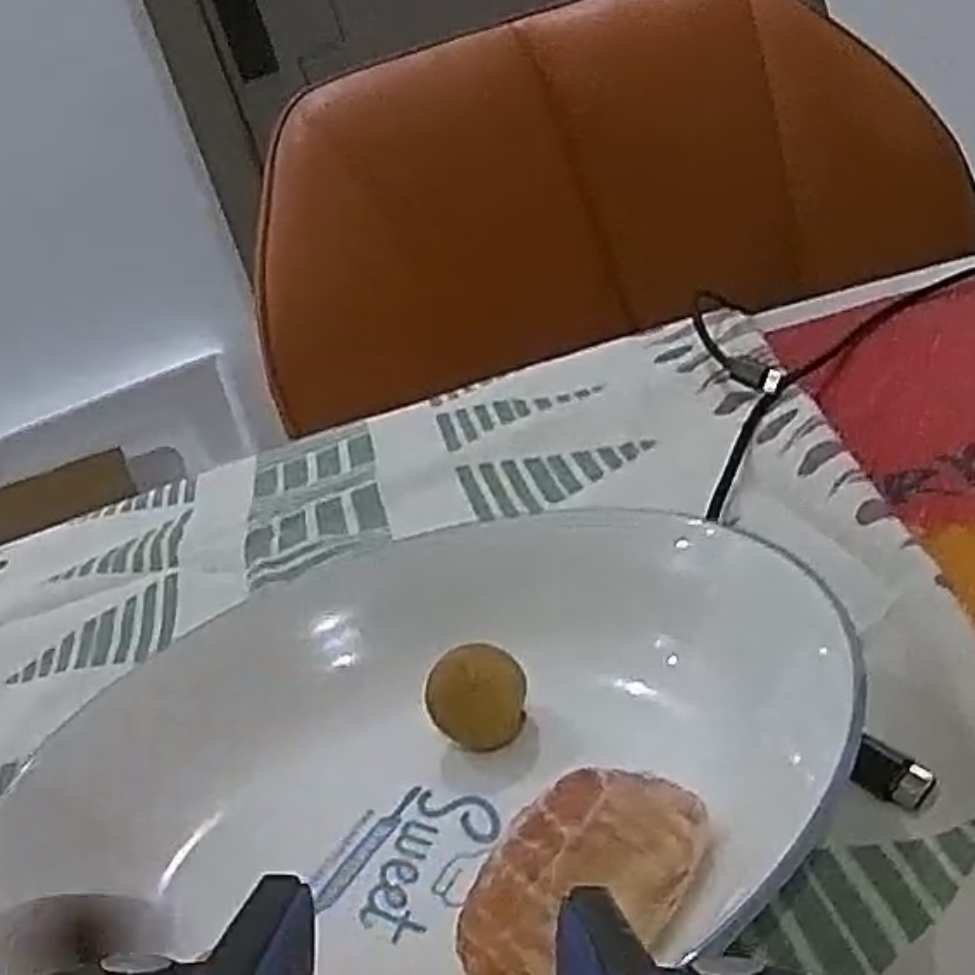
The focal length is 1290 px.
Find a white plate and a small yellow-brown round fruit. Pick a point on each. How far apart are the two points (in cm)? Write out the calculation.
White plate: pixel (741, 601), depth: about 28.4 cm
Small yellow-brown round fruit: pixel (475, 696), depth: about 30.2 cm
Offset across the image: about 6.3 cm
Depth offset = 30.2 - 28.4 = 1.8 cm
Distance = sqrt(offset across the image^2 + depth offset^2) = sqrt(6.3^2 + 1.8^2) = 6.6 cm
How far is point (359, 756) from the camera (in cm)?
32.6
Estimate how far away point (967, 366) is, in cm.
44.6
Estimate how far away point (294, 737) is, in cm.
33.4
